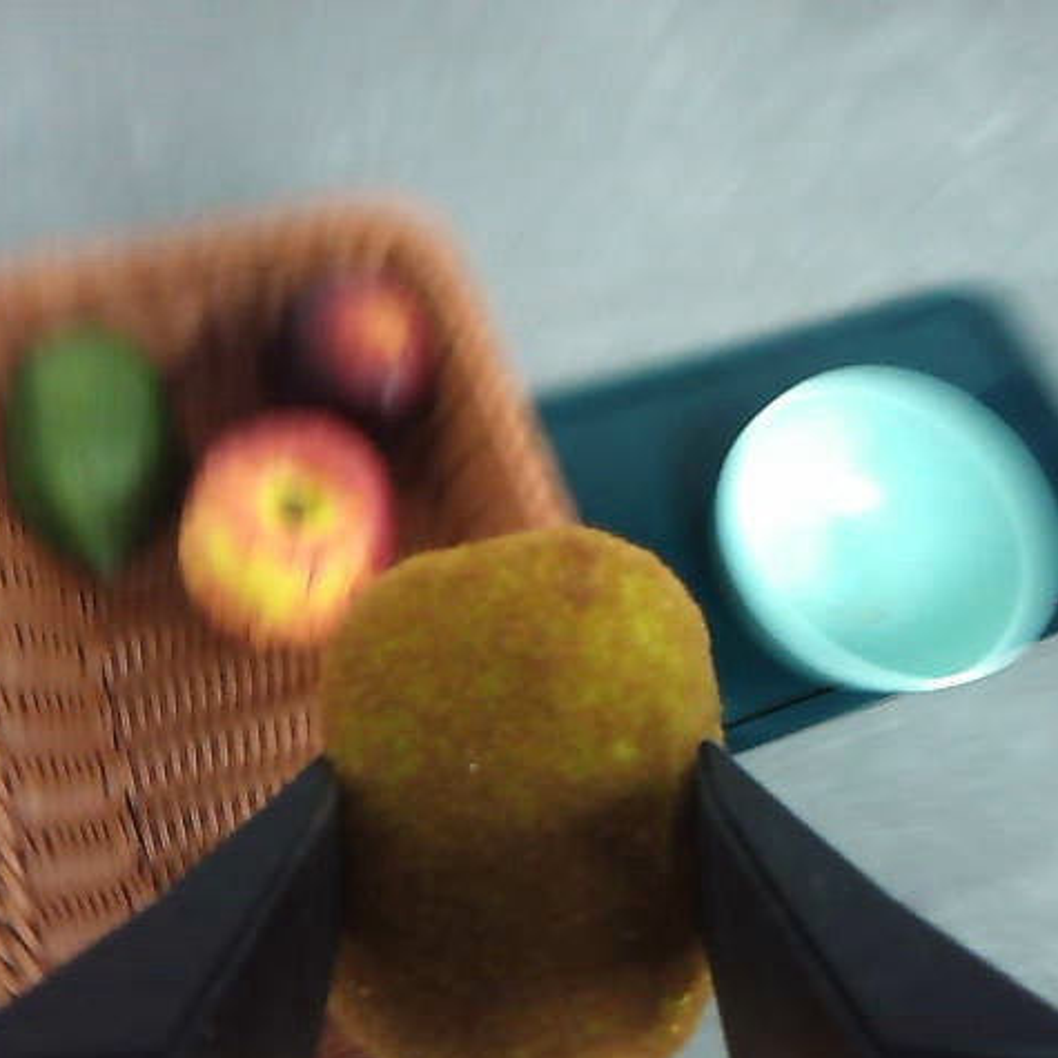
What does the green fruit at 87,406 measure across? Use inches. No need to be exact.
roughly 2 inches
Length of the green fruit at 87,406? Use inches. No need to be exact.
roughly 3 inches
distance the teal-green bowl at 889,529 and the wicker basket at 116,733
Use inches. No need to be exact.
roughly 12 inches
